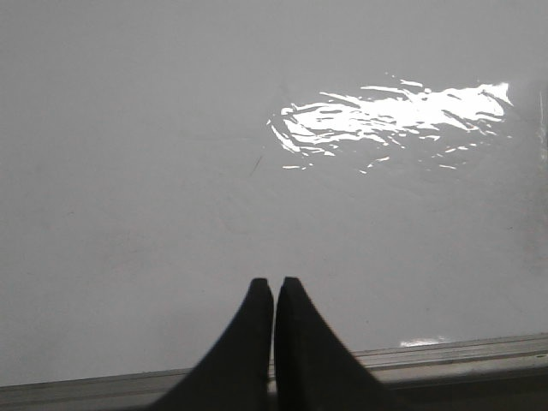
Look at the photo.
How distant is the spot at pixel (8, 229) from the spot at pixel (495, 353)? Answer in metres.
Just about 0.324 metres.
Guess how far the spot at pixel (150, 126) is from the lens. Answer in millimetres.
310 millimetres or so.
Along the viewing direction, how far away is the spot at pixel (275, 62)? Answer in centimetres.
Depth: 32.5 centimetres.
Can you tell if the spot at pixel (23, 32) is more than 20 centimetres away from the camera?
yep
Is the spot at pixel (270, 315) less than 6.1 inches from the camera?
yep
